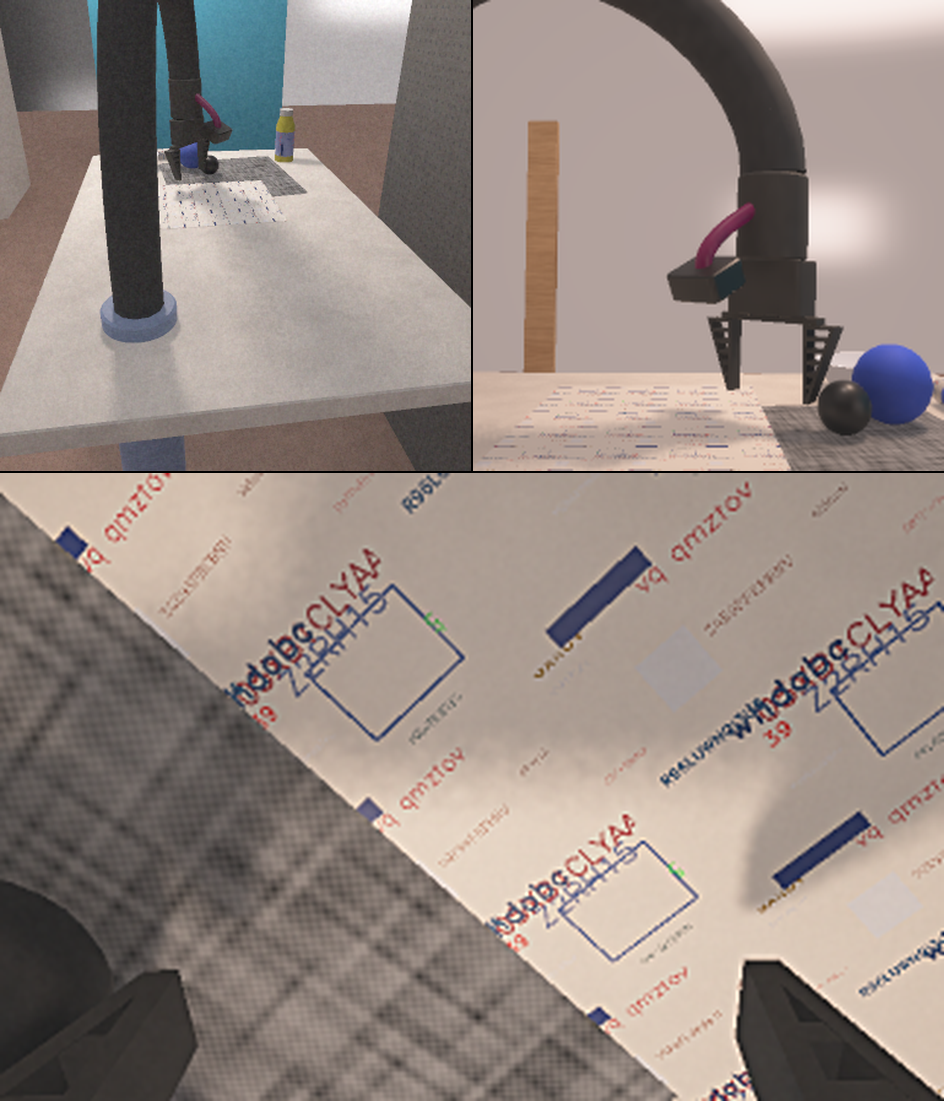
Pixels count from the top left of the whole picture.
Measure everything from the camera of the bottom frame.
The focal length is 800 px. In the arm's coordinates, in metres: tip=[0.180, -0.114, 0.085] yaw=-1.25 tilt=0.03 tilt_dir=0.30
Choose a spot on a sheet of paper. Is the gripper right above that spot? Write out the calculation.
Sheet of paper: pixel (723, 626)
Going straight down, the gripper lands at: (473, 926)
Error right in the image: about 0.037 m
Error up in the image: about 0.047 m
Image right, in the arm's axes = (cos(yaw), sin(yaw)) = (cos(-1.25), sin(-1.25)) = (0.315, -0.949)
Image up, in the arm's axes = (-sin(yaw), cos(yaw)) = (0.949, 0.315)
Move = error right * image right + error up * image up = 0.037 * (0.315, -0.949) + 0.047 * (0.949, 0.315) = (0.056, -0.020) m
Target = tip + move = (0.180, -0.114) + (0.056, -0.020) = (0.236, -0.134) m
Distance to move = sqrt(0.056^2 + (-0.020)^2) = 0.059 m
Lined up (within 0.02 m)? 0.059 >= 0.02, so no
